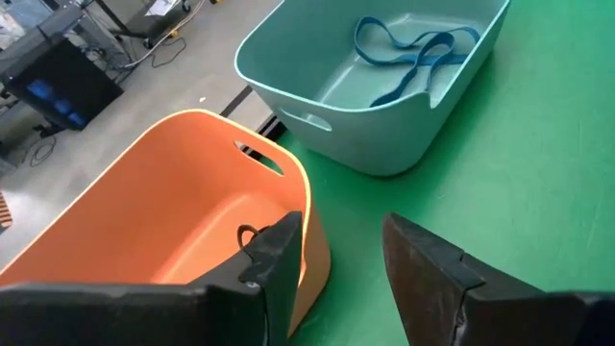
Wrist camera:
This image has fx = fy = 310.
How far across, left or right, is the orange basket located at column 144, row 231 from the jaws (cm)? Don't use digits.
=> Left by seventeen centimetres.
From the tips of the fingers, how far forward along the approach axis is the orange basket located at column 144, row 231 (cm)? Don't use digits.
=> Sixteen centimetres.
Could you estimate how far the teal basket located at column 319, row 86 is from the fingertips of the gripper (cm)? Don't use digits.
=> Thirty-one centimetres.
